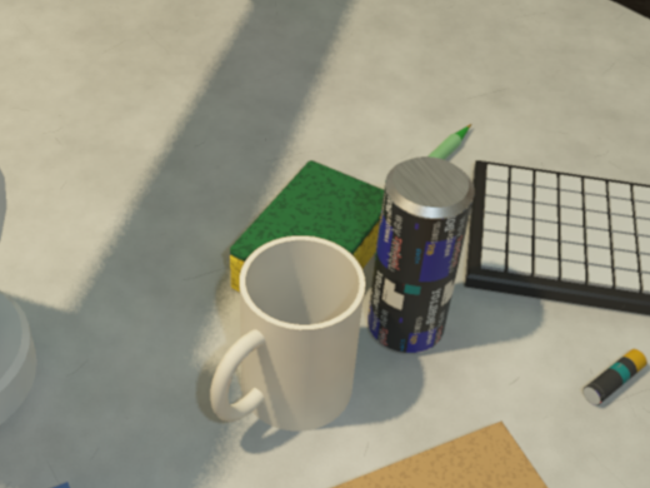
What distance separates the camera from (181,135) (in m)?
0.794

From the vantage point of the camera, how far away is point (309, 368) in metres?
0.556

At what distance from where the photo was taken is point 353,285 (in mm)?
577

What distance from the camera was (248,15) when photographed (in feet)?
3.030

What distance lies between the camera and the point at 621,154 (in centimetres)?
80.7

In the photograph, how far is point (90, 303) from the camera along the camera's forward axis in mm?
664

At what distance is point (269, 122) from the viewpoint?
2.665ft

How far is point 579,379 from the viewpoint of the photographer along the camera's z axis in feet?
2.102

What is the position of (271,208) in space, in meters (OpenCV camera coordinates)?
(-0.037, -0.025, 0.681)

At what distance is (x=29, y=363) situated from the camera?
0.600m
